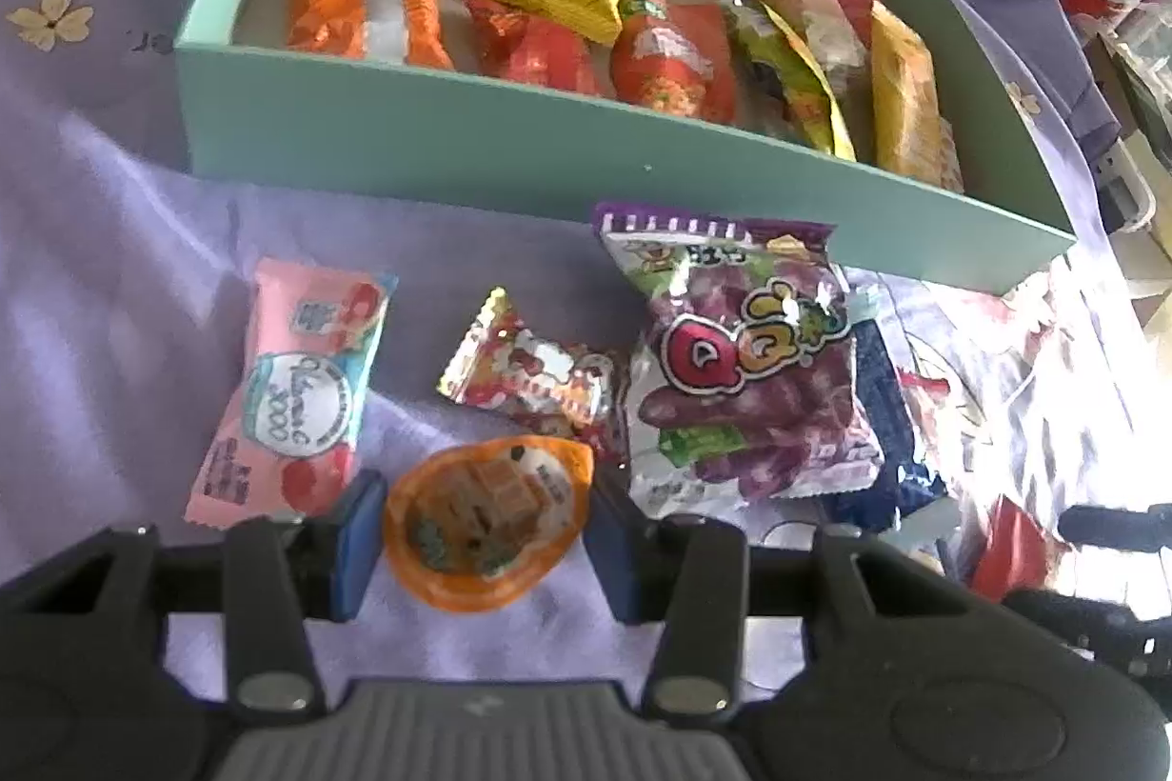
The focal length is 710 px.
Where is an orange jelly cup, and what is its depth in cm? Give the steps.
Position in the image: (486, 531)
Opposite edges: (482, 442), (499, 609)
Span in the image = √((499 − 482)² + (609 − 442)²) = 168 px
Physical span ≈ 3.4 cm
Depth = focal length × physical span / span in the image = 710 × 3.4 / 168 = 14.4 cm
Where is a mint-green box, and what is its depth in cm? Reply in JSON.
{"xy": [569, 153], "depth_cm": 20.9}
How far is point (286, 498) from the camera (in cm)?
17.0
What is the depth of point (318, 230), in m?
0.21
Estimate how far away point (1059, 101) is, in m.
0.43
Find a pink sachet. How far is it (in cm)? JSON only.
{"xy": [298, 391], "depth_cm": 17.5}
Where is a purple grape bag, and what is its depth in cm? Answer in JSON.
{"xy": [741, 372], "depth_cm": 20.6}
